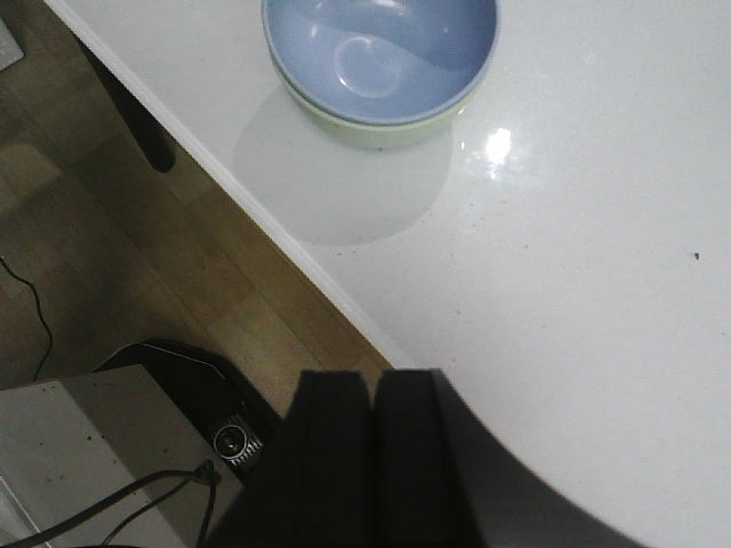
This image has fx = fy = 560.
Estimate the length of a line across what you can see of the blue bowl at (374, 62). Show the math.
Real span ≈ 12.0 cm
Edge pixels: (274, 62), (486, 62)
Span in pixels = 486 − 274 = 212 px
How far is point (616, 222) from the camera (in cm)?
35.7
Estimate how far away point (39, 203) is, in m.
1.22
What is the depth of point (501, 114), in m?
0.38
